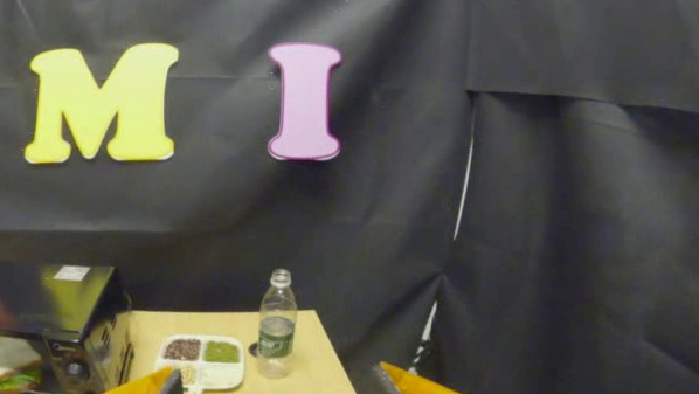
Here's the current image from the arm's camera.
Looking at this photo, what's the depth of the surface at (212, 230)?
30.8 inches
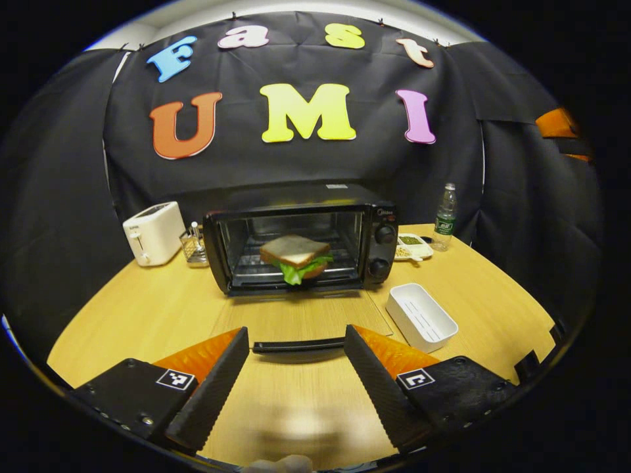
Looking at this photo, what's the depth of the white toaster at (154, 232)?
17.3 inches
